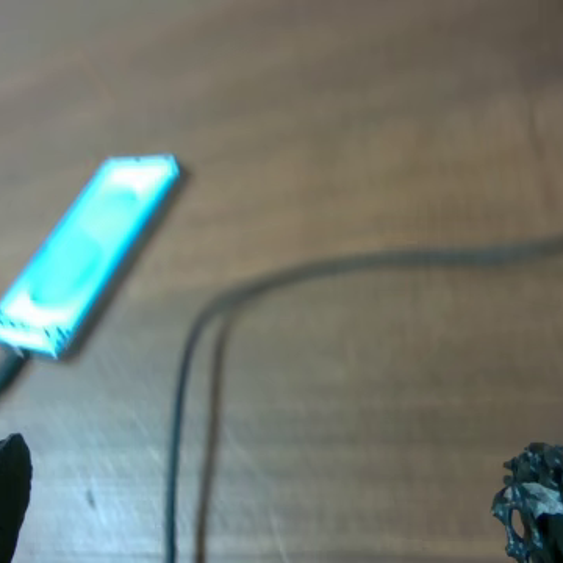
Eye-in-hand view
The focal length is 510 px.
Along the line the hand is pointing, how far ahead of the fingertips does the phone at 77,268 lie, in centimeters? Approximately 19.6 cm.
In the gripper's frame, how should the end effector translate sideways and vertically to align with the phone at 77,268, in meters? Move the gripper 0.115 m left and 0.044 m down.
